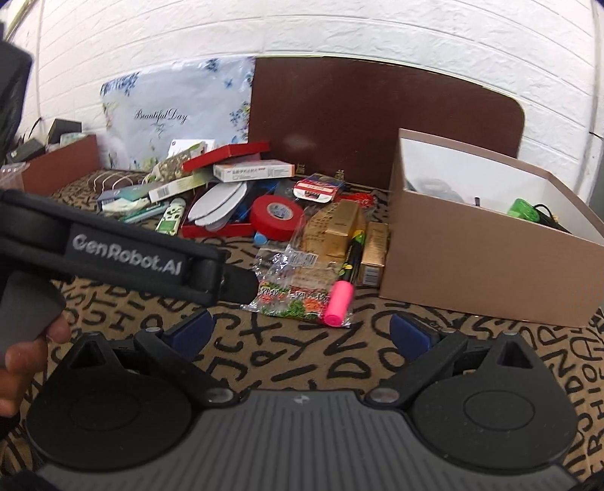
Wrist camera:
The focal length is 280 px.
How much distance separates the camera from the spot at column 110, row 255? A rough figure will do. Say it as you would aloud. seven centimetres
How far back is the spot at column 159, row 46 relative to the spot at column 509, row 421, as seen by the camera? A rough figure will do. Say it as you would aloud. forty-one centimetres
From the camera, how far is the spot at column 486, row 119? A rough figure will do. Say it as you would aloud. thirty-five centimetres
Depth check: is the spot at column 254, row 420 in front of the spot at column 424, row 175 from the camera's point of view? yes
